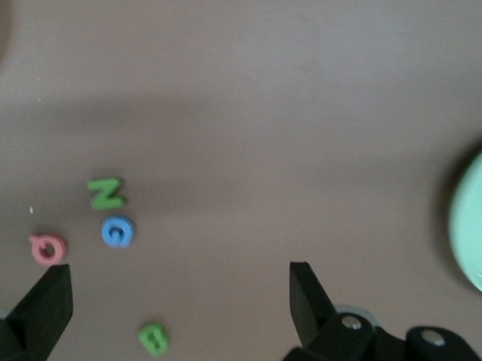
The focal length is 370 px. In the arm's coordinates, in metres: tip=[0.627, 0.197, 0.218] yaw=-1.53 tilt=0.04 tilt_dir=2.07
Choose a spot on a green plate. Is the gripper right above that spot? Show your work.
Green plate: pixel (480, 205)
Spot straight below the gripper: (199, 166)
Offset right in the picture ~ 0.286 m
Offset up in the picture ~ -0.043 m
Picture right, in the arm's axes = (cos(yaw), sin(yaw)) = (cos(-1.53), sin(-1.53)) = (0.041, -0.999)
Picture up, in the arm's axes = (-sin(yaw), cos(yaw)) = (0.999, 0.041)
Move = offset right * picture right + offset up * picture up = 0.286 * (0.041, -0.999) + (-0.043) * (0.999, 0.041) = (-0.031, -0.287) m
New position = tip + move = (0.627, 0.197) + (-0.031, -0.287) = (0.596, -0.090) m
Distance to move = sqrt((-0.031)**2 + (-0.287)**2) = 0.289 m
Lined up (within 0.02 m)? 0.289 >= 0.02, so no
